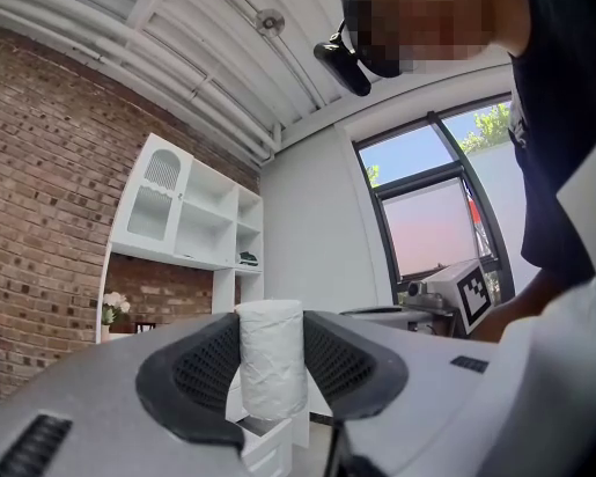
(1) Which is nearer to the camera, would you say: the point at (151, 337) or the point at (250, 131)?
Solution: the point at (151, 337)
(2) Along the viewing direction, how far away is the point at (337, 308)? Measure in metres.
Solution: 1.28 m
(3) How far would I have to move to get from the point at (250, 131) to the point at (248, 66) in a straight line? Measure in metres.
Solution: 0.66 m
(4) How far does the point at (211, 125) lie from the point of view of this shot? Measure in metres.
Solution: 1.33 m
(5) Need depth of the point at (404, 215) from the camera. Measure in metres.
Solution: 1.52 m
